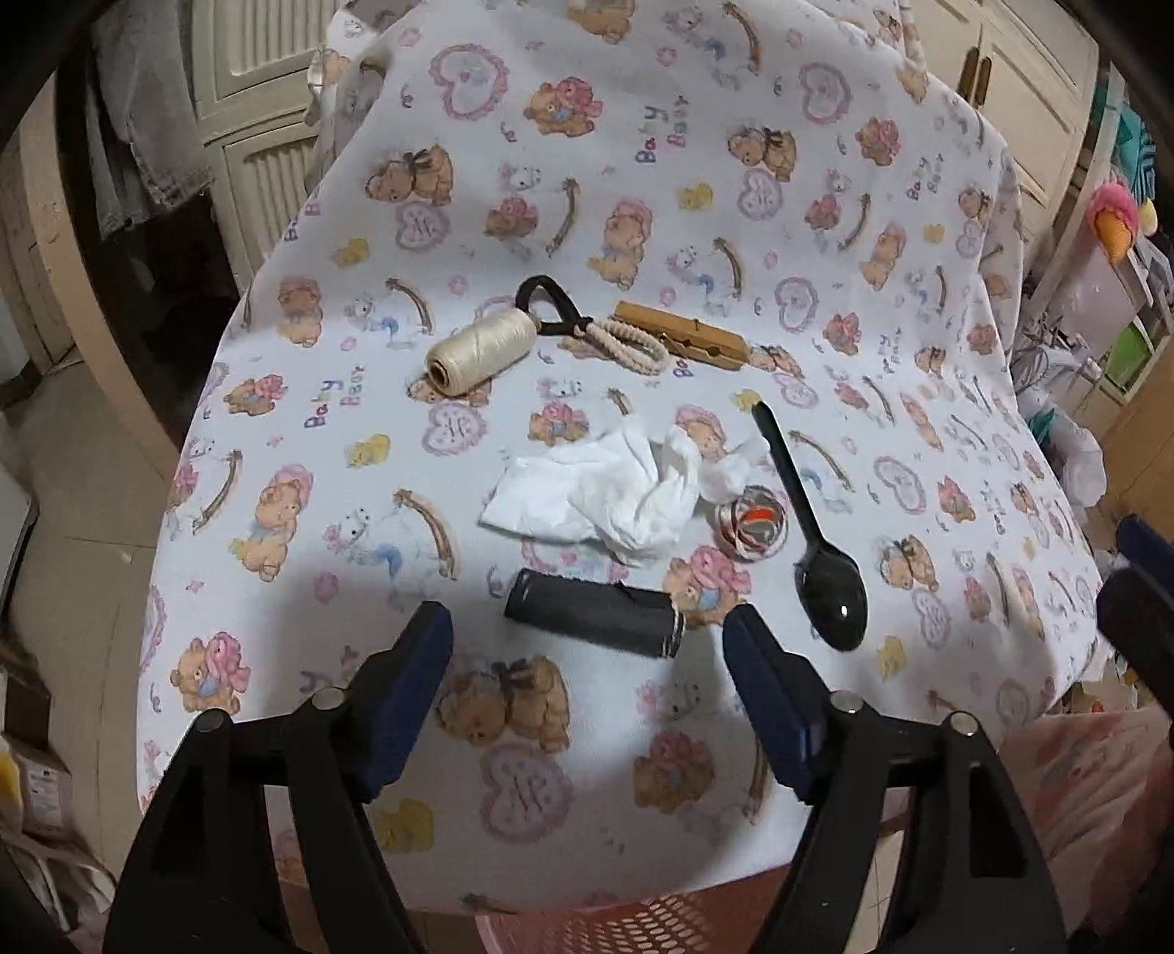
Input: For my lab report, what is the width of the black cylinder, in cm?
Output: 1.7 cm.
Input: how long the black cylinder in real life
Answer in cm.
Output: 5.0 cm.
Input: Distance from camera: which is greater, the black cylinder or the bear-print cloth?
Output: The bear-print cloth.
